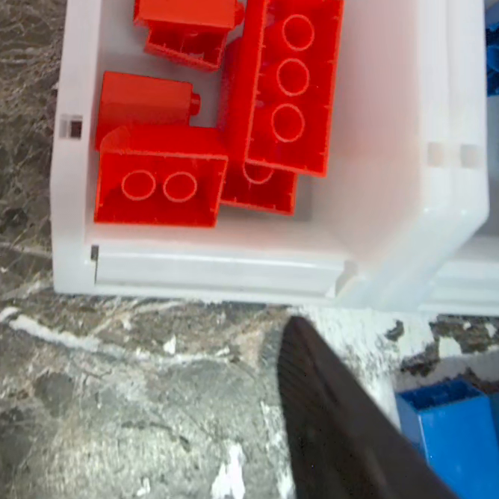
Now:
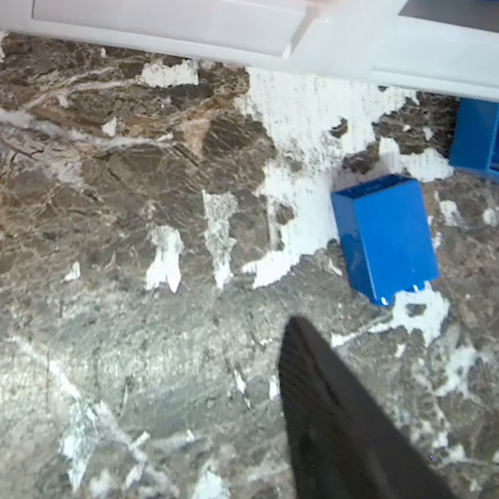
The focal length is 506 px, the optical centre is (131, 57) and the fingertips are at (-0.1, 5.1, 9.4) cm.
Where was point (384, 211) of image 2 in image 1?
[449, 425]
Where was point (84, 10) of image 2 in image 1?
[140, 272]
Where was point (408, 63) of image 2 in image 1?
[458, 292]
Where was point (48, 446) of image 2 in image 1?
out of view
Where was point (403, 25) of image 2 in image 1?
[445, 269]
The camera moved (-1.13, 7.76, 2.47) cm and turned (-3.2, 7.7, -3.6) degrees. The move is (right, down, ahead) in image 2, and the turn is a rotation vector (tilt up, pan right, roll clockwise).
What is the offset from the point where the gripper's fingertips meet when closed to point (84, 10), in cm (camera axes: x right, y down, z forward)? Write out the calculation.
In image 1: (140, 272)
Lens distortion: small
Corrected for the turn = (140, 272) rotated by (3.2, -7.7, 3.6) degrees = (60, 239)
Shift in y = 239 - 10 = 229 px
Pixels from centre = 239 - 57 = 182 px
Depth = (focal length · move down - pixels from centre · move ahead) / shift = (506 · 7.76 - 182 · 2.47) / 229 = (3926.56 - 449.54) / 229 = 3477.02 / 229 = 15.2 cm
Right of the camera = (x - centre x) · depth / focal length = (84 - 131) · 15.2 / 506 = -1.4 cm
Down from the camera = (y - centre y) · depth / focal length = (10 - 57) · 15.2 / 506 = -1.4 cm
Offset = (right, down, depth) - fingertips = (-1.4, -1.4, 15.2) - (-0.1, 5.1, 9.4) = (-1.3, -6.5, 5.8) cm
Between the fingers? no
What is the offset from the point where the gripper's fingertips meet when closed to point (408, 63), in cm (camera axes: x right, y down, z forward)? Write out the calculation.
In image 1: (458, 292)
Lens distortion: small
Corrected for the turn = (458, 292) rotated by (3.2, -7.7, 3.6) degrees = (350, 260)
Shift in y = 260 - 63 = 197 px
Pixels from centre = 260 - 57 = 203 px
Depth = (focal length · move down - pixels from centre · move ahead) / shift = (506 · 7.76 - 203 · 2.47) / 197 = (3926.56 - 501.41) / 197 = 3425.15 / 197 = 17.4 cm
Right of the camera = (x - centre x) · depth / focal length = (408 - 131) · 17.4 / 506 = 9.5 cm
Down from the camera = (y - centre y) · depth / focal length = (63 - 57) · 17.4 / 506 = 0.2 cm
Offset = (right, down, depth) - fingertips = (9.5, 0.2, 17.4) - (-0.1, 5.1, 9.4) = (9.6, -4.9, 8.0) cm
Between the fingers? no
